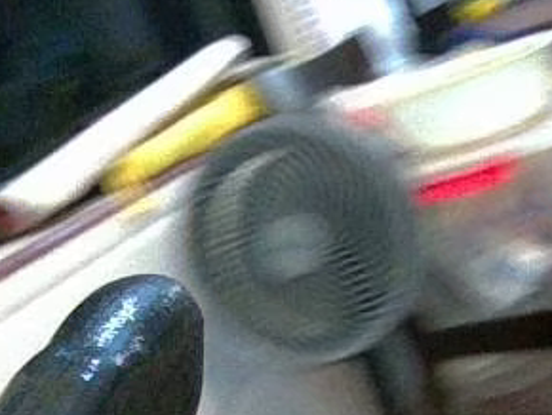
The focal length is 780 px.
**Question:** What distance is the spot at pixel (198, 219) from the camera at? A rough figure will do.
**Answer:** approx. 31 inches

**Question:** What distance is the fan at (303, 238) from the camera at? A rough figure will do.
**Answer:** approx. 30 inches

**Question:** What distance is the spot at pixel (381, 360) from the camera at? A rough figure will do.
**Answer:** approx. 34 inches

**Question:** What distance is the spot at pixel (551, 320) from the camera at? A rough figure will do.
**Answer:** approx. 37 inches

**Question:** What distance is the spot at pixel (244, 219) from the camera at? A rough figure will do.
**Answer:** approx. 31 inches

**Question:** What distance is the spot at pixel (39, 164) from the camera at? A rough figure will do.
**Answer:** approx. 33 inches

